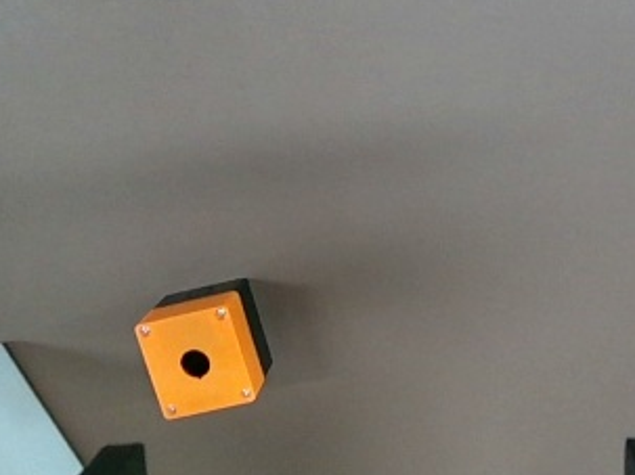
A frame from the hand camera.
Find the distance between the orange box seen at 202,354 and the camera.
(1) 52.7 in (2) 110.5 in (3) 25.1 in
(3) 25.1 in
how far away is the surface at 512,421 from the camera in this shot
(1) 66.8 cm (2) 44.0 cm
(1) 66.8 cm
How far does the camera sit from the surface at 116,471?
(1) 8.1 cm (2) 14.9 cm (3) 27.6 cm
(2) 14.9 cm
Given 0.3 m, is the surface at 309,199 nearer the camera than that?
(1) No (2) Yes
(1) No
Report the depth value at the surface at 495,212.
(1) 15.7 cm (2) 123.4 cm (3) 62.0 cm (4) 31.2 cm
(3) 62.0 cm
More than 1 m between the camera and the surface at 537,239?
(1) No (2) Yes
(1) No
